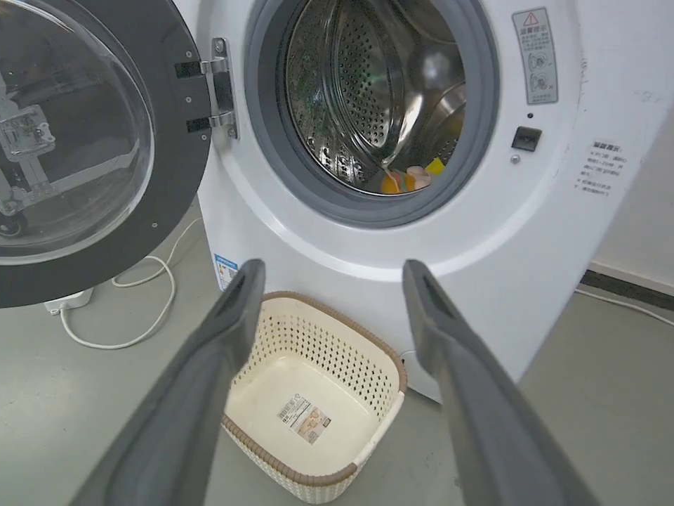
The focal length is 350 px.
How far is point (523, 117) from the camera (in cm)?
33.3
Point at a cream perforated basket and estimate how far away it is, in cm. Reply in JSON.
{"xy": [315, 399], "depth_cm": 62.4}
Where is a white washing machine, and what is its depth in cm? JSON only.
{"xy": [399, 128], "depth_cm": 80.0}
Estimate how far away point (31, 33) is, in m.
0.316
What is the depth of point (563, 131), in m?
0.317
